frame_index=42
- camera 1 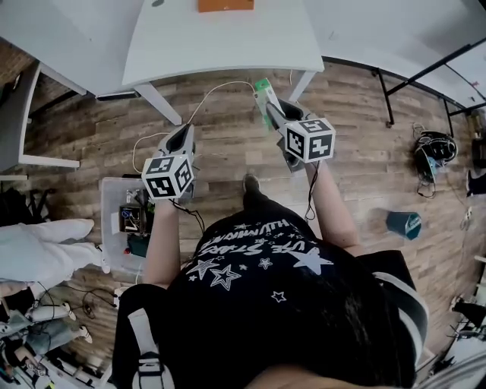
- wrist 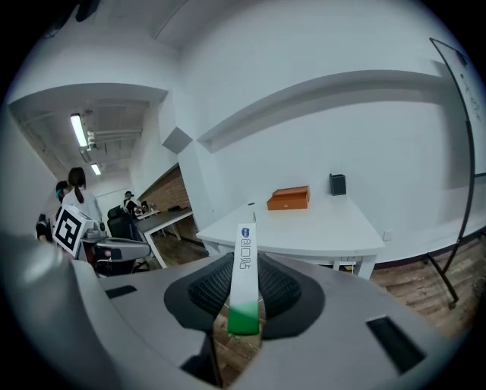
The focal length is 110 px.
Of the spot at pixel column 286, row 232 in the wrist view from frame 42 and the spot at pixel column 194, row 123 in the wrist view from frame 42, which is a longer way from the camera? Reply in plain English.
As for the spot at pixel column 286, row 232 in the wrist view from frame 42 and the spot at pixel column 194, row 123 in the wrist view from frame 42, the farther away is the spot at pixel column 194, row 123 in the wrist view from frame 42.
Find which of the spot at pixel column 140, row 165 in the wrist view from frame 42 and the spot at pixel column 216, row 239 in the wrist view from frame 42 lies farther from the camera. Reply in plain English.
Depth comparison of the spot at pixel column 140, row 165 in the wrist view from frame 42 and the spot at pixel column 216, row 239 in the wrist view from frame 42: the farther is the spot at pixel column 140, row 165 in the wrist view from frame 42.
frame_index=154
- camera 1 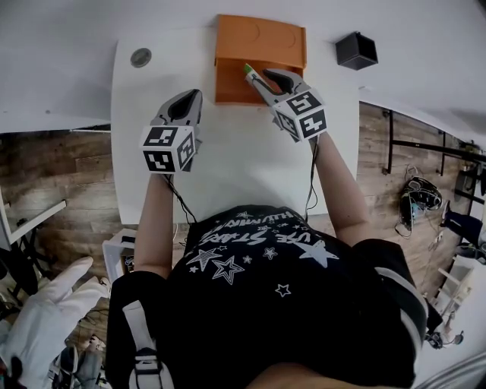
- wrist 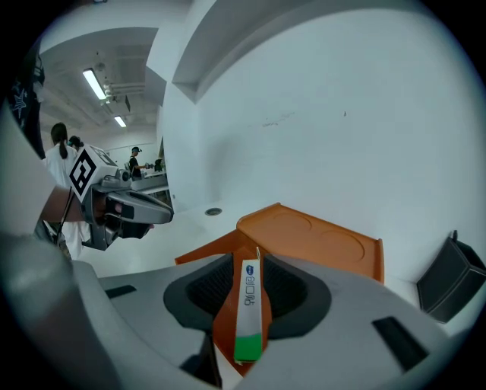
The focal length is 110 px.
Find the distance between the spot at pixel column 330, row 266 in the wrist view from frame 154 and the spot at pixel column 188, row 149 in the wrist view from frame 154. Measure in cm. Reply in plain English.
Measured point to point, the spot at pixel column 330, row 266 in the wrist view from frame 154 and the spot at pixel column 188, row 149 in the wrist view from frame 154 are 71.8cm apart.
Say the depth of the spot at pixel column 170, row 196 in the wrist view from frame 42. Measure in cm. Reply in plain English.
The photo places the spot at pixel column 170, row 196 in the wrist view from frame 42 at a depth of 177.3cm.
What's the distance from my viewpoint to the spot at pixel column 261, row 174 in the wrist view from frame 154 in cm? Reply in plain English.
The estimated depth of the spot at pixel column 261, row 174 in the wrist view from frame 154 from the camera is 31.2cm.
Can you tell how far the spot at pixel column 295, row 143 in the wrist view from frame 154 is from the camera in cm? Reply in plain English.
Along the camera's viewing axis, the spot at pixel column 295, row 143 in the wrist view from frame 154 is 21.7cm out.
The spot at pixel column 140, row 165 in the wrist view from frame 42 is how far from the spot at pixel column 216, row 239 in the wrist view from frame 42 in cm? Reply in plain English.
The Euclidean distance from the spot at pixel column 216, row 239 in the wrist view from frame 42 to the spot at pixel column 140, row 165 in the wrist view from frame 42 measures 288.2cm.
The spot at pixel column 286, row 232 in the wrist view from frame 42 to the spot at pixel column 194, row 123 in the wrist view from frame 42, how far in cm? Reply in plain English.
Measured in 3D, the distance from the spot at pixel column 286, row 232 in the wrist view from frame 42 to the spot at pixel column 194, row 123 in the wrist view from frame 42 is 109.7cm.
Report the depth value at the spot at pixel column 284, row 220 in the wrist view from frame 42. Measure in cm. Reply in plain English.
Along the camera's viewing axis, the spot at pixel column 284, row 220 in the wrist view from frame 42 is 49.0cm out.
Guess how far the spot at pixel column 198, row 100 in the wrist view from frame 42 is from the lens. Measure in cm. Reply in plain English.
The distance between the lens and the spot at pixel column 198, row 100 in the wrist view from frame 42 is 79.4cm.
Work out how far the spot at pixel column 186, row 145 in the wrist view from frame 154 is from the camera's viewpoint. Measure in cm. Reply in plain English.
The spot at pixel column 186, row 145 in the wrist view from frame 154 sits 56.6cm from the camera.
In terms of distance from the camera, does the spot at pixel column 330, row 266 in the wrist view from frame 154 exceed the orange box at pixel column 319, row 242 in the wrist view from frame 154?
Nope
